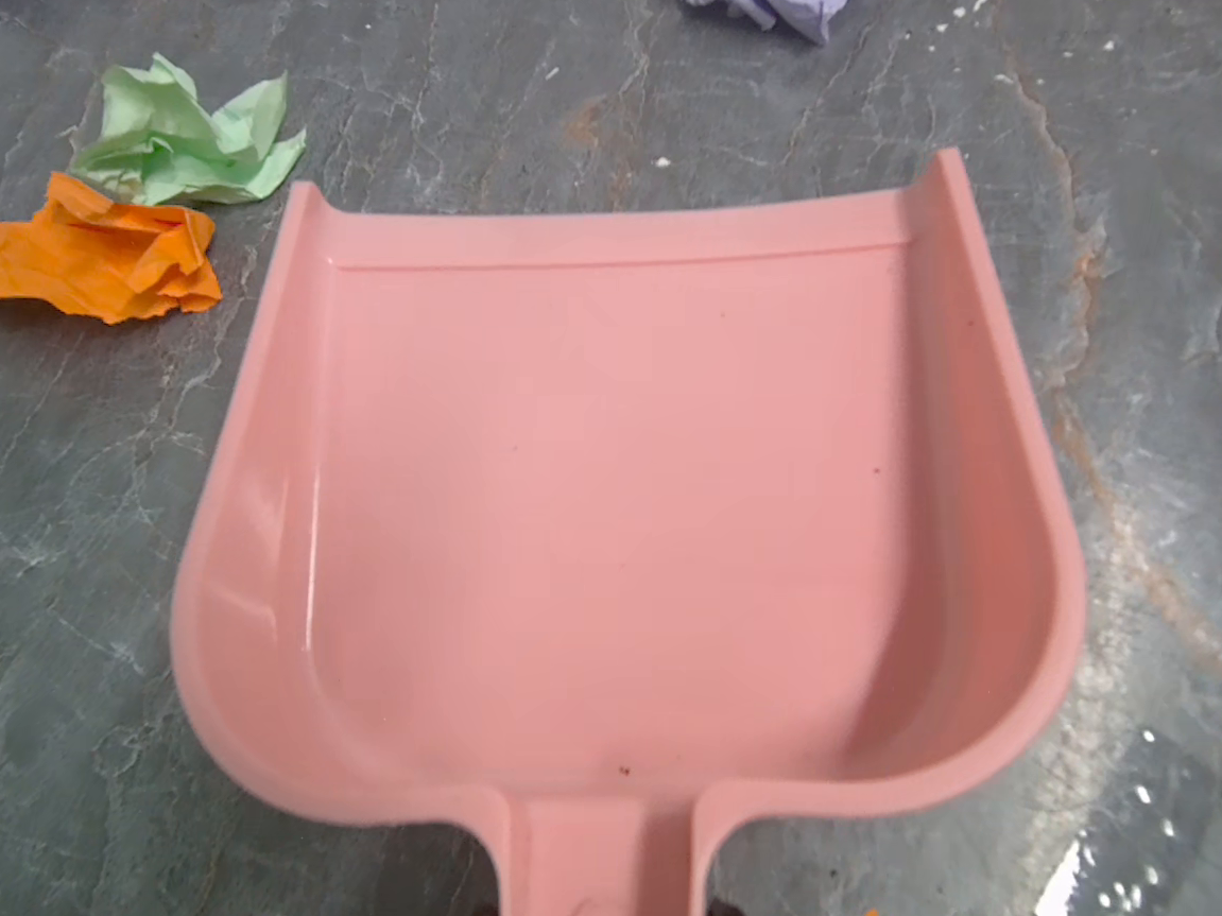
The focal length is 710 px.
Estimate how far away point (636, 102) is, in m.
0.227
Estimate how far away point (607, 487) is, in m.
0.142
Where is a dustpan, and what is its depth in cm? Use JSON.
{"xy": [625, 502], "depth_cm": 14.0}
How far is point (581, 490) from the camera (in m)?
0.142
